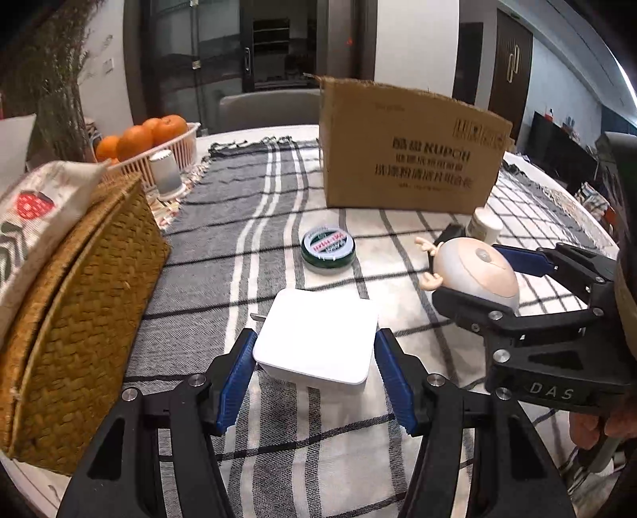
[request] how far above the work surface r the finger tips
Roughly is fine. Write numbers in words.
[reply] Thirty-eight millimetres.
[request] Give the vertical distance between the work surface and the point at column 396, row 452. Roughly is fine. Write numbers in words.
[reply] Zero millimetres.
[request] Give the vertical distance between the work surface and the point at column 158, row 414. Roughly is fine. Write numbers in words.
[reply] Eighty millimetres.
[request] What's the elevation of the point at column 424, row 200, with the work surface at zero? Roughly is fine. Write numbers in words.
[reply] Eighteen millimetres.
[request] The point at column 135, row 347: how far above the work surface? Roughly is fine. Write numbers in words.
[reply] Zero millimetres.
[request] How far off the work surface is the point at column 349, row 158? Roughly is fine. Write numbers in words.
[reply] Sixty-seven millimetres.
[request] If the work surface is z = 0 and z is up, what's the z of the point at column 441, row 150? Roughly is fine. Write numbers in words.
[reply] Eighty-nine millimetres.
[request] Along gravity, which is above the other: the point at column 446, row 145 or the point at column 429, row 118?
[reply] The point at column 429, row 118.
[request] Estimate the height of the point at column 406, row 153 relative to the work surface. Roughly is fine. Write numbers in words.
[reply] Seventy-eight millimetres.
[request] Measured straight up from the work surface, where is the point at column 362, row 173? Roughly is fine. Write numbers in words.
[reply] Fifty millimetres.
